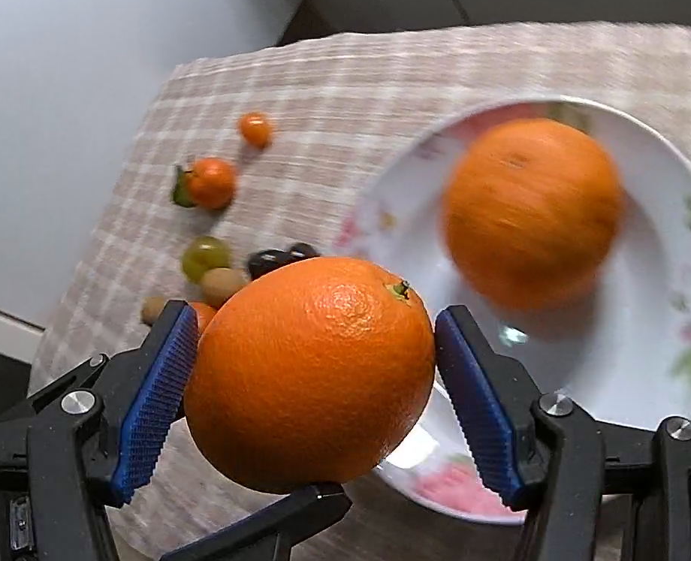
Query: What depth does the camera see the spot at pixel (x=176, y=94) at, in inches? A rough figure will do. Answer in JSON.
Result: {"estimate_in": 17}
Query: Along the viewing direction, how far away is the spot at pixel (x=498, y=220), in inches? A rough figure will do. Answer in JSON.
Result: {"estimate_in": 6}
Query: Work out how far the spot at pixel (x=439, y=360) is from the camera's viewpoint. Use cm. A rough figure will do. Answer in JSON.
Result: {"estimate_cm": 12}
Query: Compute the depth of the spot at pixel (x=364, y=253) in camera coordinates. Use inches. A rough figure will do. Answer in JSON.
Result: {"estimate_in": 9}
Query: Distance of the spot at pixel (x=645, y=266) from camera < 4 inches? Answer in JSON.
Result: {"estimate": false}
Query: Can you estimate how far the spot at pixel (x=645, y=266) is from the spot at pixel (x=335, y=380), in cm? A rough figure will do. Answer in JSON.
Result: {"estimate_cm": 14}
